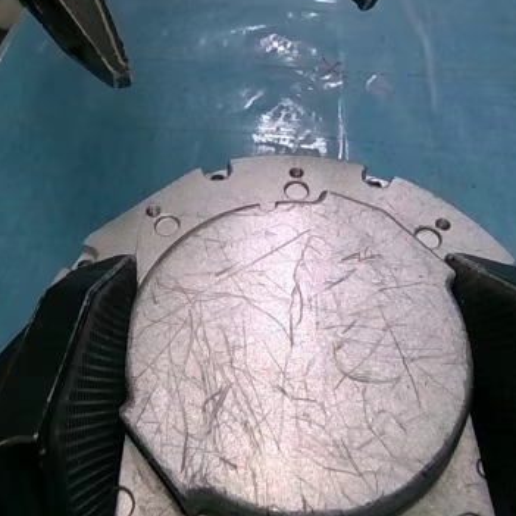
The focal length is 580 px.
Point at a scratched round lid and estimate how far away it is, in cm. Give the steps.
Location: (300, 366)
Opposite edges: (136, 302), (468, 395)
Span in the image = sqrt((468 - 136)**2 + (395 - 302)**2) = 345 px
True span ~ 5.0 cm
Depth = focal length * true span / span in the image = 580 * 5.0 / 345 = 8.4 cm
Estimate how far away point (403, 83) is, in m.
0.215
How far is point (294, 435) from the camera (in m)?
0.076
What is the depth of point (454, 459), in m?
0.078
